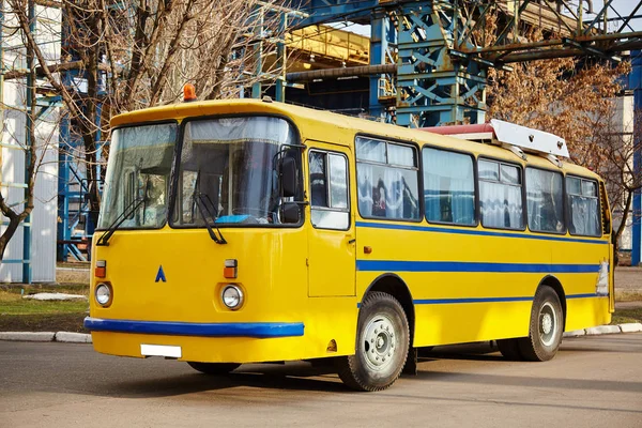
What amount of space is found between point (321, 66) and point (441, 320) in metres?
37.0

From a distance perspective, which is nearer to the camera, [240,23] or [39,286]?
[240,23]

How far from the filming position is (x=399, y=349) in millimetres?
11695

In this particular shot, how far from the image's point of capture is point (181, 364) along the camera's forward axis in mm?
14125

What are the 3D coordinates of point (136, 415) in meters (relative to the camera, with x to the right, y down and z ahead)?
(-1.56, 1.71, 9.36)

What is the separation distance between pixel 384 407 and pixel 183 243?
2413 mm

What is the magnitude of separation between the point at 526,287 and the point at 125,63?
27.3ft

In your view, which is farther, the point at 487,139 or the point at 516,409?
the point at 487,139

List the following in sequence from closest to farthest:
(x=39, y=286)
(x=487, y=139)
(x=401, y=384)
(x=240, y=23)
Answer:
(x=401, y=384), (x=487, y=139), (x=240, y=23), (x=39, y=286)

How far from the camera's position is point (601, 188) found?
17562 millimetres

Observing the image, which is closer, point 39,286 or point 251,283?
point 251,283

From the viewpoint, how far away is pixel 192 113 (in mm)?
10688

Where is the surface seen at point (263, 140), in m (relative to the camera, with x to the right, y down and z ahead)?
(-0.54, -0.69, 10.33)

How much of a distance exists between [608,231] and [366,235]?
7.55m

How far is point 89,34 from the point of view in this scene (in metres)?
17.7

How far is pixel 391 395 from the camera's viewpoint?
11.1 metres

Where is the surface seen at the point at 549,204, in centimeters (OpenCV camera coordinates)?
(324, -13, 1566)

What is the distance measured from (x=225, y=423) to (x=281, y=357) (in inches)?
45.7

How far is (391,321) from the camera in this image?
11.6 m

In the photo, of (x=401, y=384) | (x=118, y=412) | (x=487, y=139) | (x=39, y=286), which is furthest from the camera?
(x=39, y=286)

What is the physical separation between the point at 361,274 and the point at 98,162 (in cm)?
851

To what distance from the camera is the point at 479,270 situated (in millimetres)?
13648

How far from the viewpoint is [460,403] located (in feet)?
34.1
